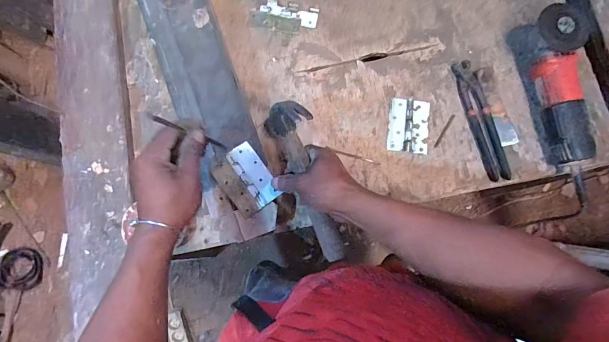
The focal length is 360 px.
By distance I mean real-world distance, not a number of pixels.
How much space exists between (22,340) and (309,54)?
127.8 cm

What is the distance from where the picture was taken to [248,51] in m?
0.645

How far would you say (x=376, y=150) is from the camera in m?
0.622

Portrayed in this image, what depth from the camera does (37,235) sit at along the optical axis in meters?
1.210

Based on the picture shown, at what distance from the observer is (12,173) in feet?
4.061

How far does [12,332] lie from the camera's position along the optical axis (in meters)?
1.130

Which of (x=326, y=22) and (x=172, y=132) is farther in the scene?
(x=326, y=22)

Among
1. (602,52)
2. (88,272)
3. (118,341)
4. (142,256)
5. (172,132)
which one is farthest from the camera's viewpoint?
(602,52)

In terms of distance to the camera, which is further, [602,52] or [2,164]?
[2,164]

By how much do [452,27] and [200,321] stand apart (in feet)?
3.573

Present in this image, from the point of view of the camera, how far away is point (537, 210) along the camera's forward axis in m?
1.082

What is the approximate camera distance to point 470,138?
2.053 ft

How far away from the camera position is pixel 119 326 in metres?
0.320

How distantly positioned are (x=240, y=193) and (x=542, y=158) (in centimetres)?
52.3

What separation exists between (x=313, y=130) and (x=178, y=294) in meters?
0.833

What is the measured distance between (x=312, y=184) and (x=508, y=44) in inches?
18.88

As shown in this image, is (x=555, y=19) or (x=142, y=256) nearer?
(x=142, y=256)

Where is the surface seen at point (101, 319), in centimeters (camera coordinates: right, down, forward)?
(-18.2, 13.4, 32.1)

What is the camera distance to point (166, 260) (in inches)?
14.65

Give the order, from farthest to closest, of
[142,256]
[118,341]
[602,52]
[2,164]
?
1. [2,164]
2. [602,52]
3. [142,256]
4. [118,341]

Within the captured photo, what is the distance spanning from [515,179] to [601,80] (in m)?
0.258

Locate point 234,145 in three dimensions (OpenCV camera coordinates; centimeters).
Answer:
(-10.8, -3.9, 54.7)

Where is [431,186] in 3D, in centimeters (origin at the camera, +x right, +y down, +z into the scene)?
(21.7, 2.7, 61.0)
